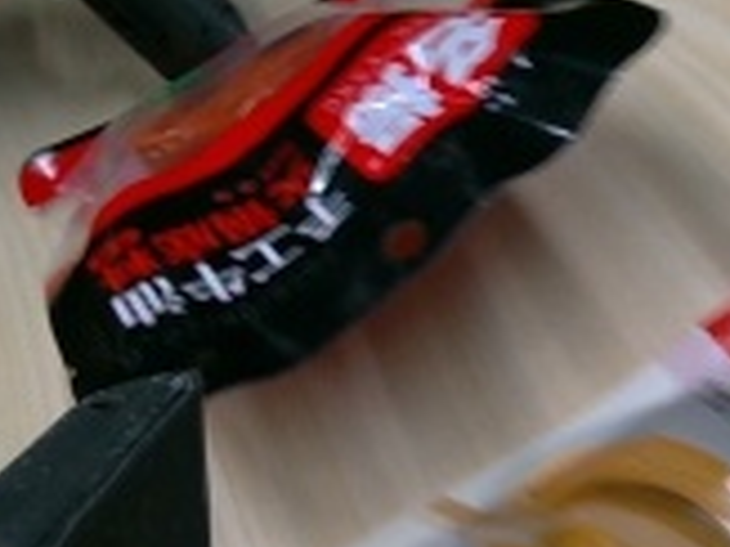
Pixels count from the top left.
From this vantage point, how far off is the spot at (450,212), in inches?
roughly 6.9 inches
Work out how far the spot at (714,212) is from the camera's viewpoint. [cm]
roughly 20.2 centimetres
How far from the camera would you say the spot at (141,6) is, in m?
roughly 0.264 metres
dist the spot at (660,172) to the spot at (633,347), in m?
roughly 0.048 metres
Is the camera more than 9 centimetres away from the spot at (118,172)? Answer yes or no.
yes
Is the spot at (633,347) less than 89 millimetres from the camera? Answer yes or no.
no
